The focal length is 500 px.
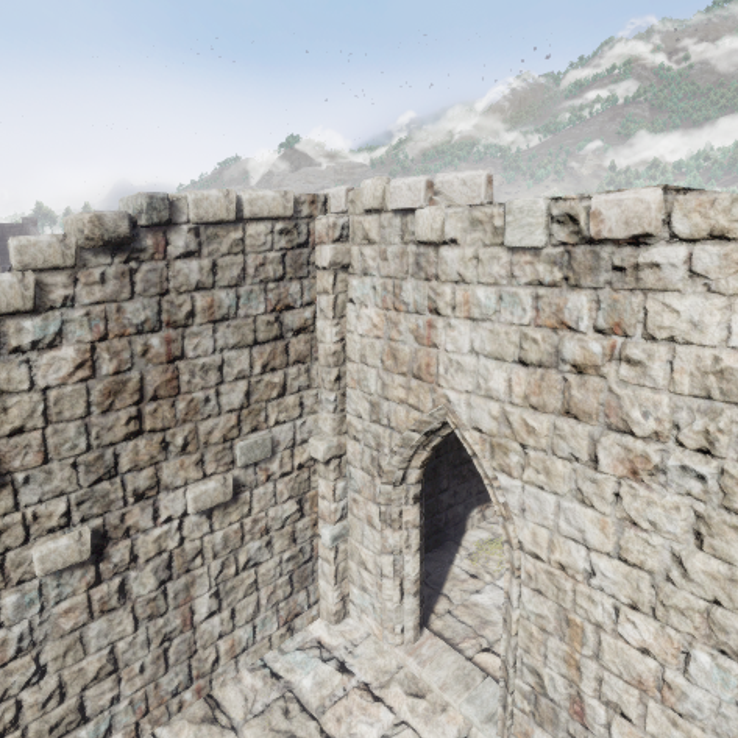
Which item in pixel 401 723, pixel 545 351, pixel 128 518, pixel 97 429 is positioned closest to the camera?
pixel 545 351

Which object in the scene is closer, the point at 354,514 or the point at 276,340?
the point at 276,340

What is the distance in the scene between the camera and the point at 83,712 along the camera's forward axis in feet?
20.5

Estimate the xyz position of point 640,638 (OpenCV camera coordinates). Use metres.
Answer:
(2.51, 2.47, 4.92)

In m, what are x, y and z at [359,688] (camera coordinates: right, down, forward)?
(-0.14, 4.46, 7.43)

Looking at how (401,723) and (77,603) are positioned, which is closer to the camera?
(77,603)

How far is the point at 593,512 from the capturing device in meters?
4.98

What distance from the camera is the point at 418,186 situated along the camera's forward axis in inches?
223

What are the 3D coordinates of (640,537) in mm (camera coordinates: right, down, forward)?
(2428, 1487, 4684)

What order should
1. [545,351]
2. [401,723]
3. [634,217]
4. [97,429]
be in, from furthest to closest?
[401,723] → [97,429] → [545,351] → [634,217]

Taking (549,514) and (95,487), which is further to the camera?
(95,487)

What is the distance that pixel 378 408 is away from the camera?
7.05m

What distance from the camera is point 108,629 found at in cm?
628

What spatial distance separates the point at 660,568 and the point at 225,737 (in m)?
5.79

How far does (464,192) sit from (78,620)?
6.79 meters

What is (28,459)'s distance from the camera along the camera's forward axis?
17.5ft

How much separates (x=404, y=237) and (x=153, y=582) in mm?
5435

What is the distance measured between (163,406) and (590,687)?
5.61 meters

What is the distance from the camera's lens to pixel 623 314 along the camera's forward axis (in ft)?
14.3

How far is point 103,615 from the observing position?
245 inches

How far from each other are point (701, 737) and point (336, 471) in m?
4.85

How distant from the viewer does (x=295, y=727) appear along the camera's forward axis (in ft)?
22.7

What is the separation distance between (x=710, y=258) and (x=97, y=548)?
688 centimetres
